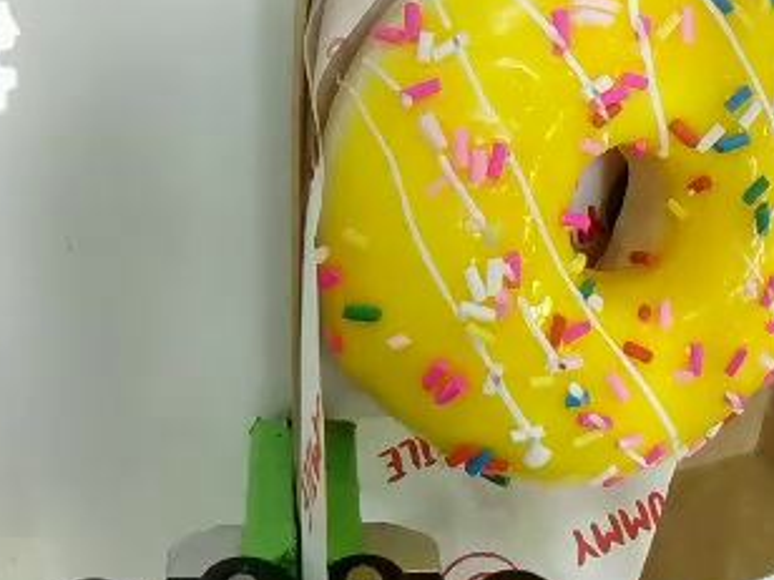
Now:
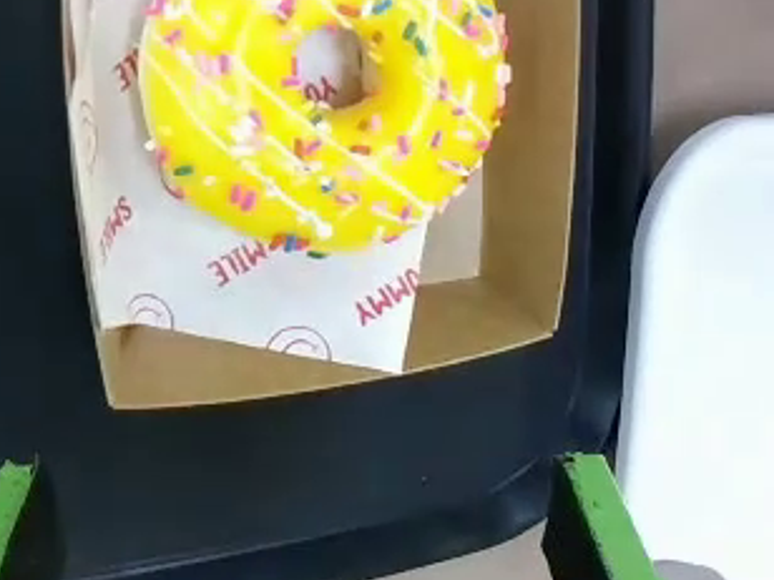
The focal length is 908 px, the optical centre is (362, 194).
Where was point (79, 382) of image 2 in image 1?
out of view
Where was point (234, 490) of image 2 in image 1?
out of view
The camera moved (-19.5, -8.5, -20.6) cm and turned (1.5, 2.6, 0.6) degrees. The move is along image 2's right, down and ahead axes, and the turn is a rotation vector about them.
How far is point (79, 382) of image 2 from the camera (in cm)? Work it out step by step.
Same point in image 1: out of view, so can't triangulate
Estimated depth ≈ 24.6 cm
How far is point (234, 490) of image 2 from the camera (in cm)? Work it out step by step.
Same point in image 1: out of view, so can't triangulate
Estimated depth ≈ 27.1 cm
